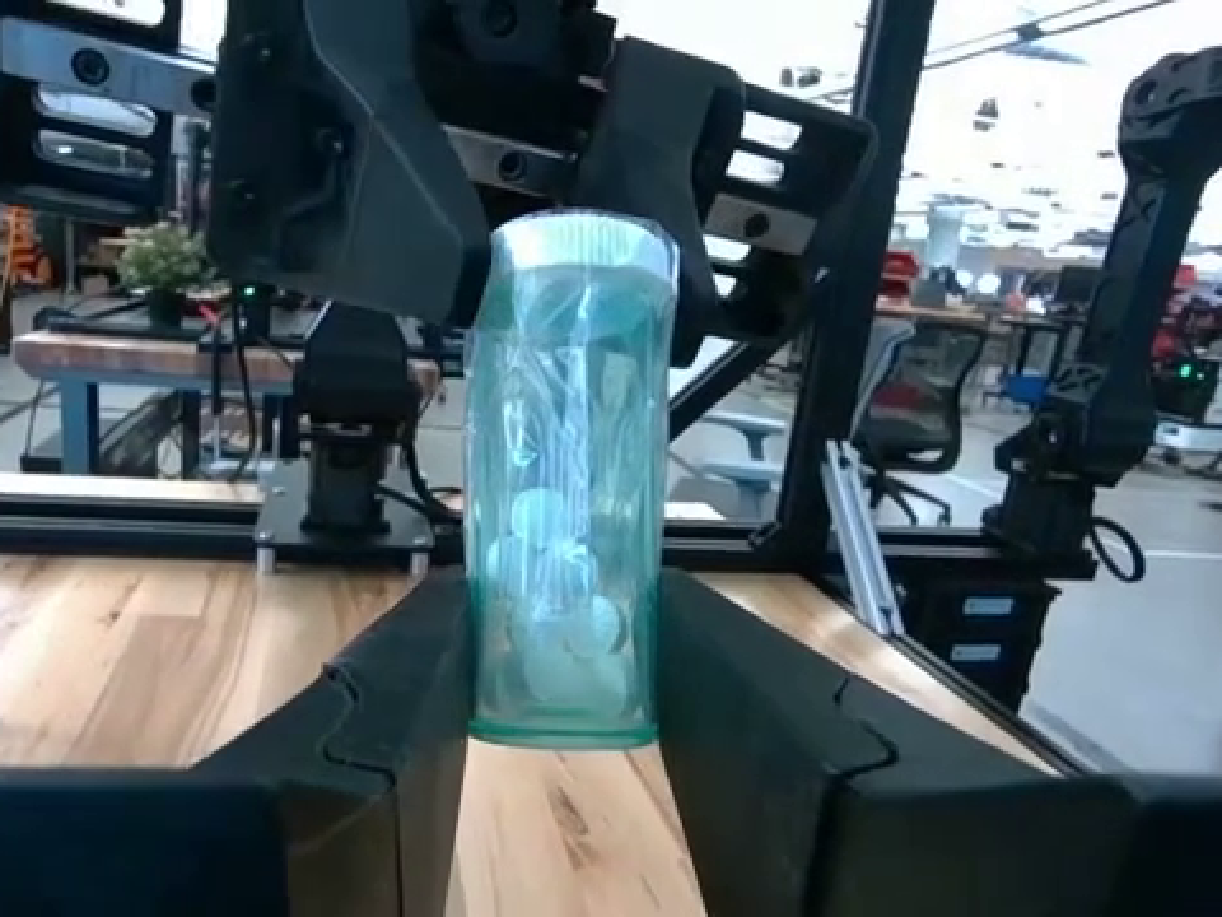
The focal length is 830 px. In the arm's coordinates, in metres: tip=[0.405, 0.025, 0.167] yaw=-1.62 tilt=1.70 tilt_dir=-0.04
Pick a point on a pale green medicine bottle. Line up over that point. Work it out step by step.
Pale green medicine bottle: pixel (566, 485)
Where the gripper would land: (572, 608)
Offset right in the picture ~ -0.003 m
Offset up in the picture ~ -0.005 m (measured in the arm's xy plane; from this camera angle, the point appears above the landing spot)
Picture right, in the arm's axes = (cos(yaw), sin(yaw)) = (cos(-1.62), sin(-1.62)) = (-0.049, -0.999)
Picture up, in the arm's axes = (-sin(yaw), cos(yaw)) = (0.999, -0.049)
Move = offset right * picture right + offset up * picture up = -0.003 * (-0.049, -0.999) + (-0.005) * (0.999, -0.049) = (-0.005, 0.003) m
Target = tip + move = (0.405, 0.025) + (-0.005, 0.003) = (0.400, 0.028) m
Length of the move = sqrt((-0.005)**2 + 0.003**2) = 0.006 m
Lined up before the move (within 0.02 m)? 0.006 < 0.02, so yes
